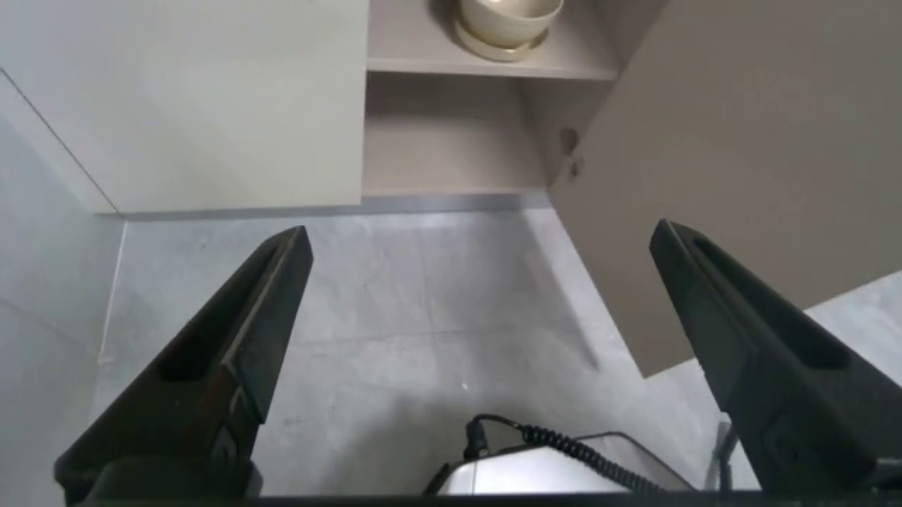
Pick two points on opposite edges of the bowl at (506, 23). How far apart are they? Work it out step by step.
Actual size ≈ 11.6 cm
Opposite edges: (465, 23), (550, 23)
Size in the image = 550 − 465 = 85 px
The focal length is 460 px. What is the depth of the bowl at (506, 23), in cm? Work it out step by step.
Distance from the camera = focal length × actual size ÷ size in the image = 460 × 11.6 ÷ 85 = 62.8 cm
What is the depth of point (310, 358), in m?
0.793
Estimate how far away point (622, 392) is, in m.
0.871
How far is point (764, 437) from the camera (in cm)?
8.4
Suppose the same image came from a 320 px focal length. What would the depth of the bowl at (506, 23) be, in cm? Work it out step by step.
Distance from the camera = focal length × actual size ÷ size in the image = 320 × 11.6 ÷ 85 = 43.7 cm
